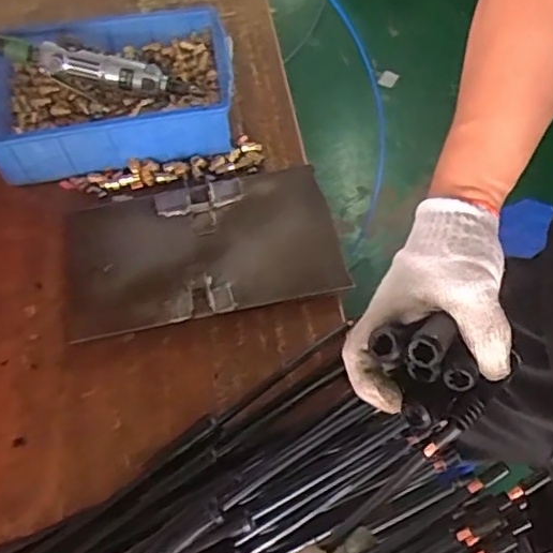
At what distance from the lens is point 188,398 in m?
0.627

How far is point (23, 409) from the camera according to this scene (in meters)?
0.637

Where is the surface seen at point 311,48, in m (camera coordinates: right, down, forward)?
(0.122, -0.783, 2.072)

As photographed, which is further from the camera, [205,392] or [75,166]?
[75,166]

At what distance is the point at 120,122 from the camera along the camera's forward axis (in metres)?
0.708

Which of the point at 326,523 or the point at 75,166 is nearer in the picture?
the point at 326,523

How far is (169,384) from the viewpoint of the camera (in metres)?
0.636

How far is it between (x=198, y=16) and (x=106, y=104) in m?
0.170

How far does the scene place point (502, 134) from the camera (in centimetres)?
41.2

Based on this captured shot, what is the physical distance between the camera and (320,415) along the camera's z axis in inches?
22.90

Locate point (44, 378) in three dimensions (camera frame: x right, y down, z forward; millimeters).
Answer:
(-236, 104, 652)

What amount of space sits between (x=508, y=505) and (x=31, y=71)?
29.89 inches

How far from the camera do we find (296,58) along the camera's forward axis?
2055 millimetres

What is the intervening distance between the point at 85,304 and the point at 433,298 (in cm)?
41.7

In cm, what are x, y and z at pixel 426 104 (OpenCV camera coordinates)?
(47.2, -54.2, 187.7)

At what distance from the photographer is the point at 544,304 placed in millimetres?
534

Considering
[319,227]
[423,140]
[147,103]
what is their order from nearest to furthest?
[319,227] → [147,103] → [423,140]

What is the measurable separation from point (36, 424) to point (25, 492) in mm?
66

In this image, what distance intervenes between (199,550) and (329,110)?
171.6 centimetres

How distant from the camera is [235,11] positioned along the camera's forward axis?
0.949 metres

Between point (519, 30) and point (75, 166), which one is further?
point (75, 166)

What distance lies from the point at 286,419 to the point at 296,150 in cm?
36.2

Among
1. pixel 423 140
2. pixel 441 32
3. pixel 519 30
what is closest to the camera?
pixel 519 30
